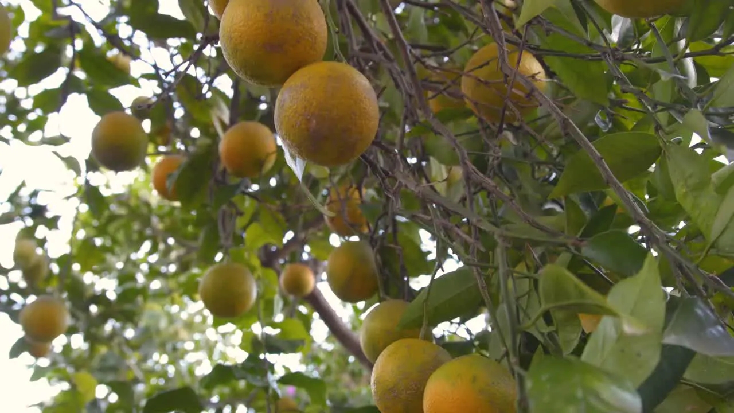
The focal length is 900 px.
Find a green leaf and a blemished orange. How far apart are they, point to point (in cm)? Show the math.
Green leaf: at (628, 345), depth ≈ 49.9 cm
Blemished orange: at (327, 113), depth ≈ 67.4 cm
Difference in the image plane ≈ 22.7 cm
Depth difference = 67.4 - 49.9 = 17.5 cm
Total distance = √(difference in the image plane² + depth difference²) = √(22.7² + 17.5²) = 28.7 cm
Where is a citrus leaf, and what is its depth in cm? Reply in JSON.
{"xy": [578, 388], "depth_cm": 46.2}
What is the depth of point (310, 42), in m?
0.710
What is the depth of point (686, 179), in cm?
67.7
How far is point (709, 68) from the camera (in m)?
0.918
